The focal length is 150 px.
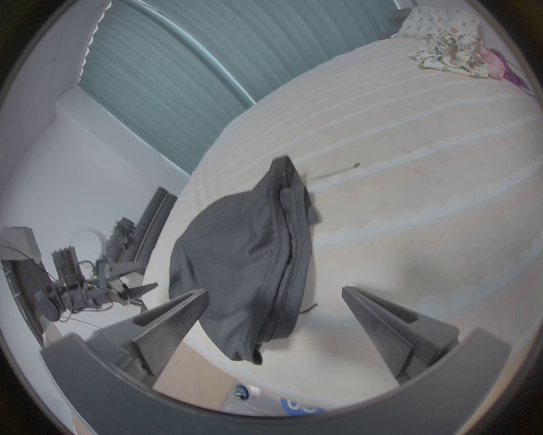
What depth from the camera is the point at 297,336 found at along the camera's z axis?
107 millimetres

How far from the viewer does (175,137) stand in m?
1.623

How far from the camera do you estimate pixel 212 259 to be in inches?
8.51

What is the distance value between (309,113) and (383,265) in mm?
381

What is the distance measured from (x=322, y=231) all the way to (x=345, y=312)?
81 millimetres

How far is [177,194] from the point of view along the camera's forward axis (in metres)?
1.959

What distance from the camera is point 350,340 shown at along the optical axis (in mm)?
82

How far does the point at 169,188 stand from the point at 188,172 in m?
0.434

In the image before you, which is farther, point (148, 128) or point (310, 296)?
point (148, 128)

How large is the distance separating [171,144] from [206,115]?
0.725m

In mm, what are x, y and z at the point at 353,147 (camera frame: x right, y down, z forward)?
(119, -102, 182)

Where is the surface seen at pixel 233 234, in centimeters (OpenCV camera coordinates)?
(-5.6, 2.5, 21.3)

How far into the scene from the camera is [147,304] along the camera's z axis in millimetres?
356

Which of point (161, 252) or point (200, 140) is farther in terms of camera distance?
point (200, 140)

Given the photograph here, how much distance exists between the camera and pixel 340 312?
0.099 m

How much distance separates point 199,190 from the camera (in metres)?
0.522

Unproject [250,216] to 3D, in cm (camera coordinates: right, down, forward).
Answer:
(-2.9, -0.3, 20.6)

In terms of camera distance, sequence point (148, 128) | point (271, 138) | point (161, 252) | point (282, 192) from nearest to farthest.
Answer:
1. point (282, 192)
2. point (271, 138)
3. point (161, 252)
4. point (148, 128)

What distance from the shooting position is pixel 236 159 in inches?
17.68

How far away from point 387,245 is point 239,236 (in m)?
0.173

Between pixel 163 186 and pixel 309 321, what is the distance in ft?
7.798

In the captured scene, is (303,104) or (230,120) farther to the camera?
(230,120)

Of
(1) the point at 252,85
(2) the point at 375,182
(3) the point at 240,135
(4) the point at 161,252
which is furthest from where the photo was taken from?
(1) the point at 252,85
